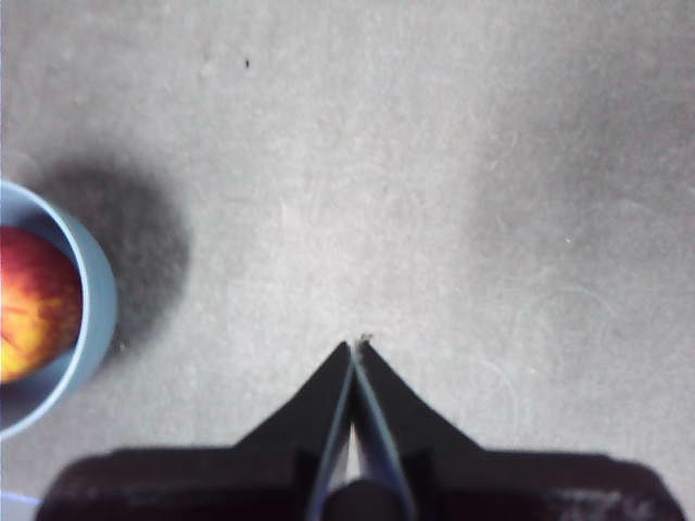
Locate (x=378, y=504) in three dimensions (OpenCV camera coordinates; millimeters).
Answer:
(4, 39, 79)

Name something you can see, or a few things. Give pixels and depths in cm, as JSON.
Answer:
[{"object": "apple", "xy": [33, 299], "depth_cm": 22.3}, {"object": "bowl", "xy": [92, 294], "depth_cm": 22.1}]

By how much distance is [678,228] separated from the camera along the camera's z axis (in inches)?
9.52

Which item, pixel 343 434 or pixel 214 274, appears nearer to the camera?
pixel 343 434

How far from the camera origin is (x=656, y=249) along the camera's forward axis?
0.243m

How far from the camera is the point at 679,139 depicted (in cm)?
24.4

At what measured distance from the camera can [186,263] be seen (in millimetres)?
272

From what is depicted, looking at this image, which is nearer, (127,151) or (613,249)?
(613,249)

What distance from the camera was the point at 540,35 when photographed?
0.839 feet

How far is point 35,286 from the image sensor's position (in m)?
0.224

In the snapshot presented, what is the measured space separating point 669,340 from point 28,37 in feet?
1.283

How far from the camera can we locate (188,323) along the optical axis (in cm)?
27.0

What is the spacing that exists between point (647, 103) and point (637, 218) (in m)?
0.059

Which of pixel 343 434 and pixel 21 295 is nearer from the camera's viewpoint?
pixel 343 434

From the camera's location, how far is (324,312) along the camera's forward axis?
0.857 ft

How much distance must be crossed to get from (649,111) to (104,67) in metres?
0.297

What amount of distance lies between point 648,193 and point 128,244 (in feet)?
0.906

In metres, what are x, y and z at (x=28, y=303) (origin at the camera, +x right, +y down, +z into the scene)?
(-0.148, 0.020, 0.222)
